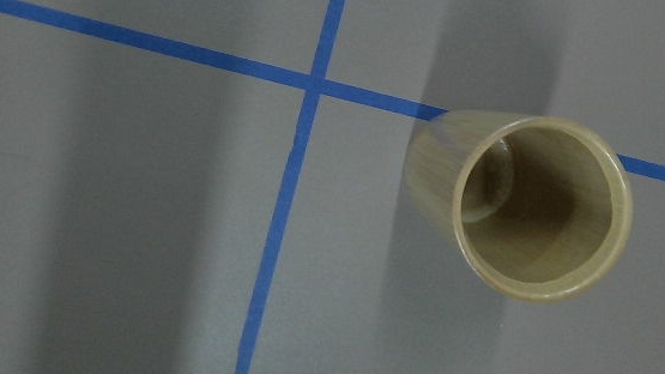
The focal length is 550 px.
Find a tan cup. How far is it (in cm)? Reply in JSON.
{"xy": [527, 192], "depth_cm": 34.0}
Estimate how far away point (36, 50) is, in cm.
34.3
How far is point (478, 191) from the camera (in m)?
0.362
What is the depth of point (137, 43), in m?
0.348
